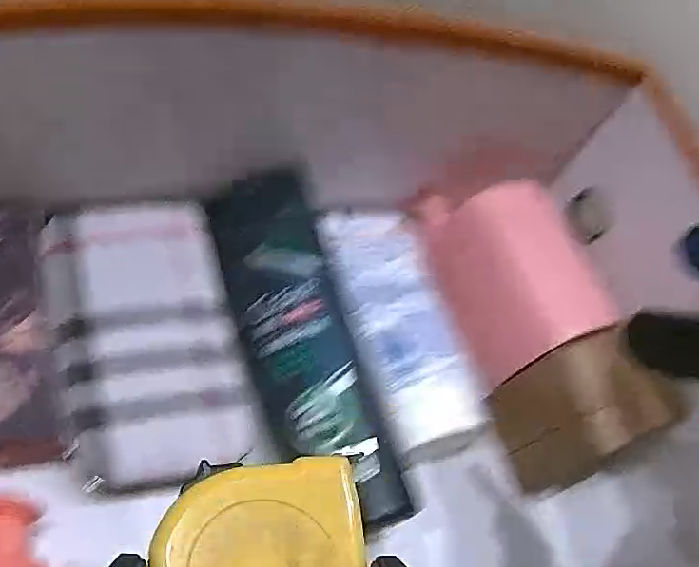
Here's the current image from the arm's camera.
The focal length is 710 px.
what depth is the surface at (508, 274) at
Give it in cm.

about 27.0 cm

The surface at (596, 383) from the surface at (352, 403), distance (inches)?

about 3.6 in

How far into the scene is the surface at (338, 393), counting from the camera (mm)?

about 233 mm

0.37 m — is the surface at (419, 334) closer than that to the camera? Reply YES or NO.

YES

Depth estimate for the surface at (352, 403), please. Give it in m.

about 0.234 m

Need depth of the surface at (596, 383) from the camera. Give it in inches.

about 9.8 in

